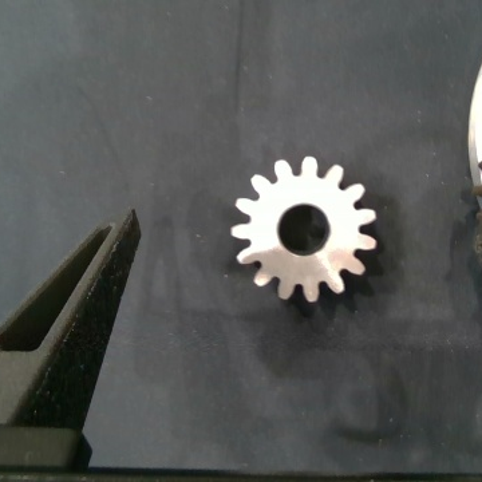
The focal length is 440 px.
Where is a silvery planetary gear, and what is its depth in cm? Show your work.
Position in the image: (300, 268)
Edge pixels: (257, 175), (341, 271)
Size in the image = √((341 - 257)² + (271 - 175)²) = 128 px
True size ≈ 3.7 cm
Distance = focal length · true size / size in the image = 440 · 3.7 / 128 = 12.7 cm
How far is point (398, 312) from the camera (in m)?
0.15
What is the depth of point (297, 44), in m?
0.15
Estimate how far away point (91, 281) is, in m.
0.09
